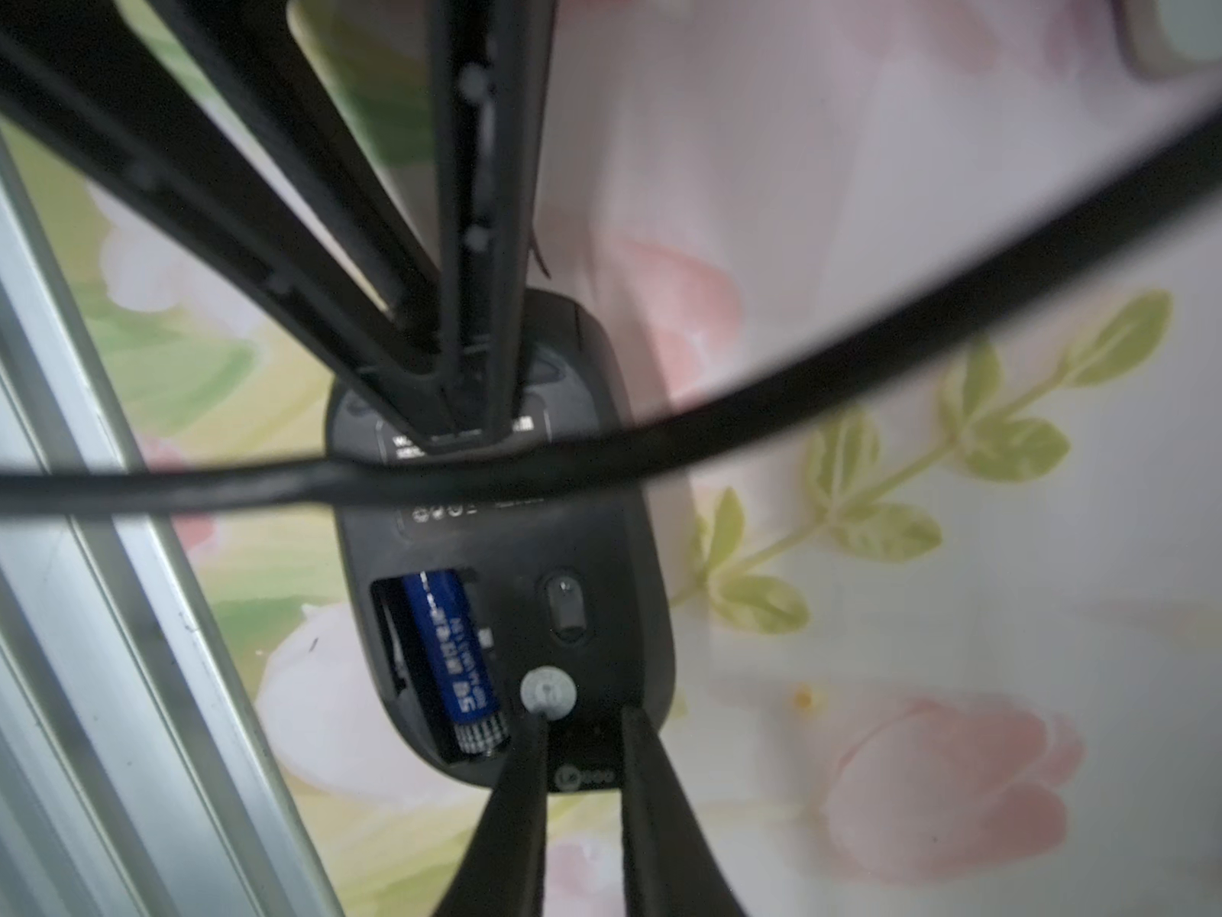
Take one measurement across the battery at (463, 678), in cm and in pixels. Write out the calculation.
Actual span ≈ 3.7 cm
Edge pixels: (428, 571), (487, 752)
Span in pixels = √((487 - 428)² + (752 - 571)²) = 190 px
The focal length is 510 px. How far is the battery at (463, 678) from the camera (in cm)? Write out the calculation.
Depth = focal length · actual span / span in pixels = 510 · 3.7 / 190 = 9.9 cm
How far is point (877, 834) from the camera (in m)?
0.139
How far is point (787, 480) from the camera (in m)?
0.120
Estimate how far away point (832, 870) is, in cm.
14.1
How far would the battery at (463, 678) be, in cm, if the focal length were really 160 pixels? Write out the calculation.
Depth = focal length · actual span / span in pixels = 160 · 3.7 / 190 = 3.1 cm
